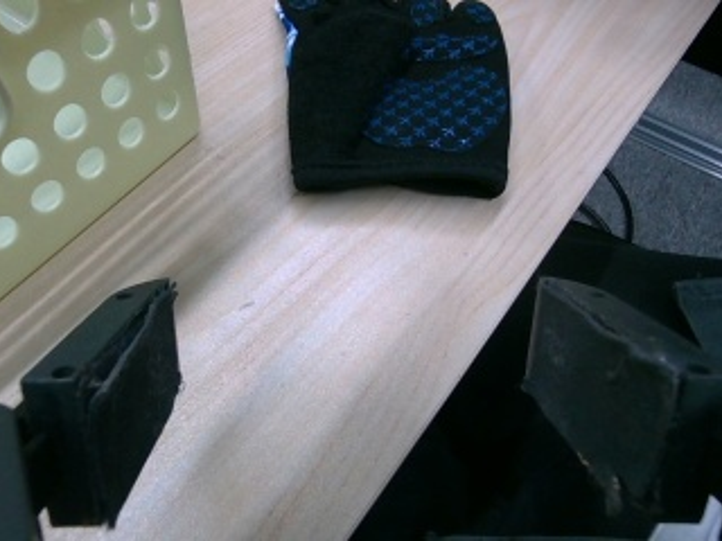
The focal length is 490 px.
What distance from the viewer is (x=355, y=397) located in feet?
0.415

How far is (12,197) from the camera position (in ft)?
0.372

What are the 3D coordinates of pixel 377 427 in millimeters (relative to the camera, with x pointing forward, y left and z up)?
(123, -4, -39)

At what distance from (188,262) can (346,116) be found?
0.071 metres

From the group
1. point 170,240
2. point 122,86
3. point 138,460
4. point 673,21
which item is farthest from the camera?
point 673,21

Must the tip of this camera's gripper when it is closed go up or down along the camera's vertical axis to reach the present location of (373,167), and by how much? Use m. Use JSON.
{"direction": "up", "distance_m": 0.040}

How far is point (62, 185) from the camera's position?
0.125 metres

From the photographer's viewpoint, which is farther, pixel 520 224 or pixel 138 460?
pixel 520 224

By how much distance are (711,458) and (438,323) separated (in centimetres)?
7.9

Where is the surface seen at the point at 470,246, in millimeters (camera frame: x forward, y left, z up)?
(156, -34, 7)

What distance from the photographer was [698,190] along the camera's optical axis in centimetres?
98.0

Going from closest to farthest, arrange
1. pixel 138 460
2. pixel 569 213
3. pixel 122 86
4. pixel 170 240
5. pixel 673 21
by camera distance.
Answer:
pixel 138 460 < pixel 122 86 < pixel 170 240 < pixel 569 213 < pixel 673 21

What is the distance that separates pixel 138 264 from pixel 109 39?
6.1 cm

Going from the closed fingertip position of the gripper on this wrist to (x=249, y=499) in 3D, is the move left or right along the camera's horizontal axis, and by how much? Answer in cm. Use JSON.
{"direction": "left", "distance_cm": 2.5}

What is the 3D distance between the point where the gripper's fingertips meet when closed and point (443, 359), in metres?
0.035

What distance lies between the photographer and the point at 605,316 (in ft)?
0.266

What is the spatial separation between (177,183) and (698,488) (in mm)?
148

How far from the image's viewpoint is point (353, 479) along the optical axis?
11.6cm

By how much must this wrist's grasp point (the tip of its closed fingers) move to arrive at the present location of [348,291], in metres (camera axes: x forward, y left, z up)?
(0.029, 0.003, 0.001)

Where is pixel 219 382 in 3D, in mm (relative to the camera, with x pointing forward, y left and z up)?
(124, 37, -29)

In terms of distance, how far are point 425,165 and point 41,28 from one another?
0.107m

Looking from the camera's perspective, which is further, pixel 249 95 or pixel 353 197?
pixel 249 95

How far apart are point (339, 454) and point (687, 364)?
7.7 cm

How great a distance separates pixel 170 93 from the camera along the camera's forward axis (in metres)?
0.142

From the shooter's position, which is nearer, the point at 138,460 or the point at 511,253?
the point at 138,460

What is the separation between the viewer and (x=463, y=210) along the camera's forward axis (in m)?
0.163

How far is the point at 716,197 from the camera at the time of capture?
97.9 cm
